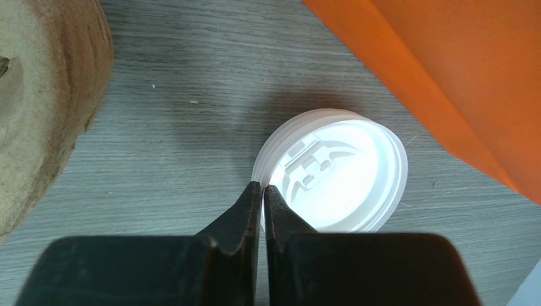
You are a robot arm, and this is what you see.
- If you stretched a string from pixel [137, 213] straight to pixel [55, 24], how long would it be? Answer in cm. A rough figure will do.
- 14 centimetres.
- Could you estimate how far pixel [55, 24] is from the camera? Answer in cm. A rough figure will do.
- 6 centimetres.
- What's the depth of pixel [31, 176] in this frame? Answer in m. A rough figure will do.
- 0.07 metres.
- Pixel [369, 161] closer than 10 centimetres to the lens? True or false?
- False.
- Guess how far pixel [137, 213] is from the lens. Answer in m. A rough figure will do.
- 0.17 metres.
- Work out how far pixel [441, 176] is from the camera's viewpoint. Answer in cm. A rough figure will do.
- 23 centimetres.
